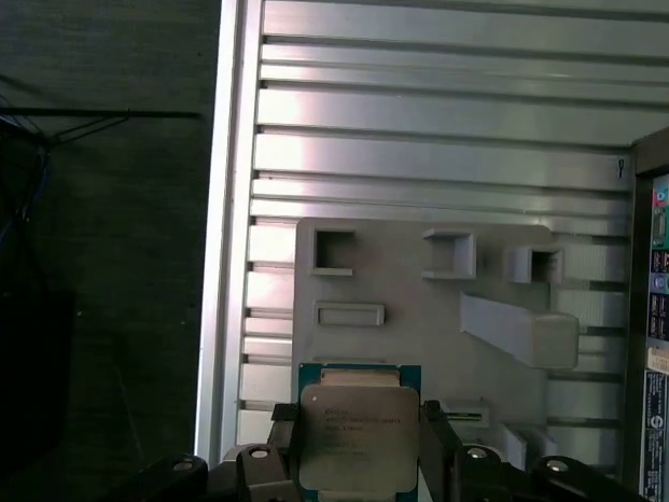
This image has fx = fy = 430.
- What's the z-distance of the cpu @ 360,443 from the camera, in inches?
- About 6.0 in from the camera.
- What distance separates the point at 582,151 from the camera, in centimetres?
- That's 37.6 cm.
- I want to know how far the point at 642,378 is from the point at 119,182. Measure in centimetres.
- Straight line: 127.6 cm.
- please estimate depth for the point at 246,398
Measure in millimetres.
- Depth: 368 mm.
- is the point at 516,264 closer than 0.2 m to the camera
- No
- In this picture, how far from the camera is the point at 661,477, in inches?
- It's 13.8 in away.
